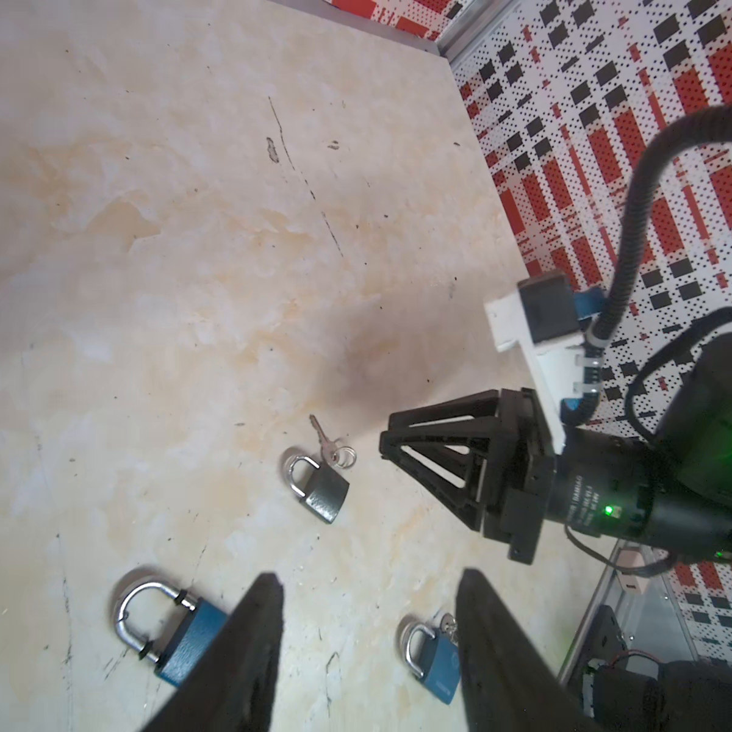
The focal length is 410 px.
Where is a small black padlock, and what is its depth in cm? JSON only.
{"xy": [321, 494], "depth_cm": 29.4}
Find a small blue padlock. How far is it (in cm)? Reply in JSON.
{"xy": [191, 638], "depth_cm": 22.1}
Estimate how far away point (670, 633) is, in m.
0.620
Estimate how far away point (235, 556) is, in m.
0.258
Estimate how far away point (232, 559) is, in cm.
25.6
